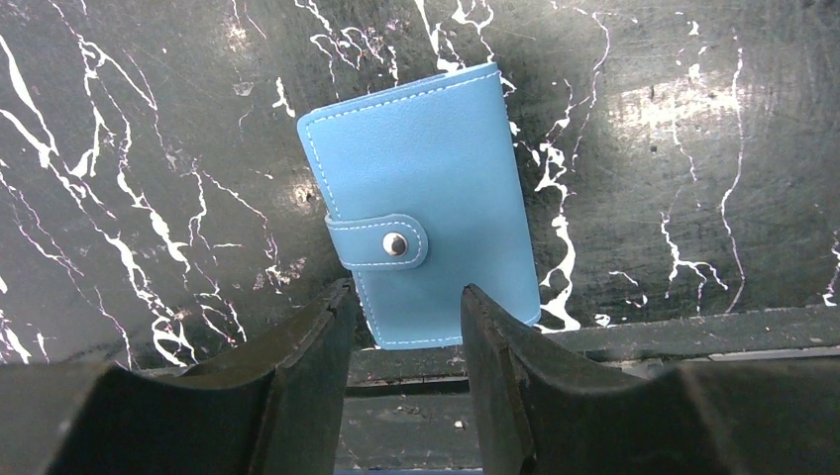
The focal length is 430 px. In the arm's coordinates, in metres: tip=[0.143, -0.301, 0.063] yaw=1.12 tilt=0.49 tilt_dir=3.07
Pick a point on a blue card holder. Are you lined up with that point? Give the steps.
Blue card holder: at (409, 148)
Spot straight below the gripper: (414, 269)
Gap right in the picture ≈ -0.003 m
Gap up in the picture ≈ 0.045 m
Picture right, in the arm's axes = (cos(yaw), sin(yaw)) = (cos(1.12), sin(1.12)) = (0.436, 0.900)
Picture up, in the arm's axes = (-sin(yaw), cos(yaw)) = (-0.900, 0.436)
Move = gap right · picture right + gap up · picture up = -0.003 · (0.436, 0.900) + 0.045 · (-0.900, 0.436) = (-0.042, 0.017) m
Goal = tip + move = (0.143, -0.301) + (-0.042, 0.017) = (0.101, -0.284) m
Length of the move = √((-0.042)² + 0.017²) = 0.045 m
Lined up (within 0.02 m)? 0.045 ≥ 0.02, so no
